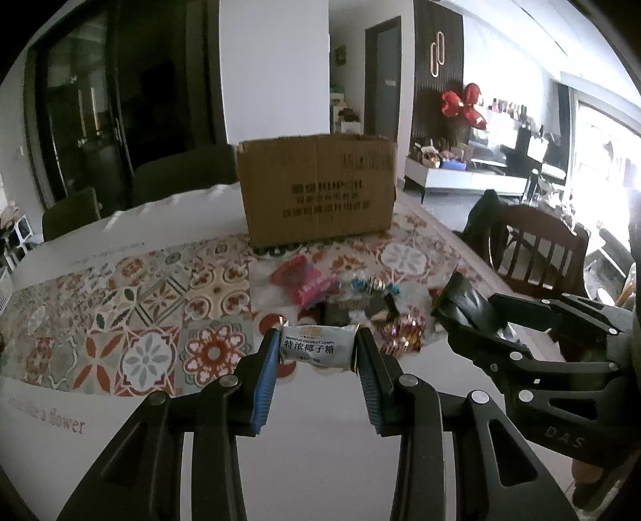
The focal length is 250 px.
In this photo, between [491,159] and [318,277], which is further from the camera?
[491,159]

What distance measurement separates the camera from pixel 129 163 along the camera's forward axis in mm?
1120

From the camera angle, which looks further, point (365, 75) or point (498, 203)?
point (365, 75)

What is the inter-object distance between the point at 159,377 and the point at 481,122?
2857mm

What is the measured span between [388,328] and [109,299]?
41.0 cm

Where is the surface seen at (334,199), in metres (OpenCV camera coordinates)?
(0.024, -0.104, 0.343)

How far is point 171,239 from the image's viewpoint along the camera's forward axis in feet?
1.36

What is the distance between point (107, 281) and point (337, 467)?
45.3 cm

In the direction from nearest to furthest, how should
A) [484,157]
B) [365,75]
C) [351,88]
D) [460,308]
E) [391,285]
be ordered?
[460,308] → [391,285] → [484,157] → [365,75] → [351,88]

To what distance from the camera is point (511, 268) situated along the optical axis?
0.45m

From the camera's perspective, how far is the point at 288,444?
0.550 feet

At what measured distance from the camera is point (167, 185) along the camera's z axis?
0.62 meters

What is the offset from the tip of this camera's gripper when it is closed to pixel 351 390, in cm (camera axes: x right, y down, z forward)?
(3.1, 7.3, 7.6)

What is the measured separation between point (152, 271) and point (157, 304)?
0.09 meters

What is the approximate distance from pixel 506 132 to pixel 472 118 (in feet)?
3.57

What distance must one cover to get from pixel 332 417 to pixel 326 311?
0.382ft

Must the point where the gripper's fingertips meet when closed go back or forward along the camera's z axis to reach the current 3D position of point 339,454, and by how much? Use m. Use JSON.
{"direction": "forward", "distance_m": 0.030}

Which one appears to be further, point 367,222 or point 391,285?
point 367,222

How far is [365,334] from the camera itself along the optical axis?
11.0 centimetres

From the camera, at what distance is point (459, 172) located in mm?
2028

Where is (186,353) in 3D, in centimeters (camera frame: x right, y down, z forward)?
(-14.4, 8.8, 23.3)

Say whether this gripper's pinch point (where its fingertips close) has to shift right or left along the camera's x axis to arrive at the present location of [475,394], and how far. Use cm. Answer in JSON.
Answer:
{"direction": "right", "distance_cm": 5.3}

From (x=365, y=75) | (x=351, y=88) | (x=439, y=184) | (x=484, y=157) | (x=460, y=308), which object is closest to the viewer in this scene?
(x=460, y=308)

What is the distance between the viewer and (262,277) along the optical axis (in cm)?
32.8

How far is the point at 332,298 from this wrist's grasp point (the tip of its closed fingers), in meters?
0.17

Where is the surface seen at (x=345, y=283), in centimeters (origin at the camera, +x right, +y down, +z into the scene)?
(3.5, 1.4, 30.7)

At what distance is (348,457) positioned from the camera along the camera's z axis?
158 mm
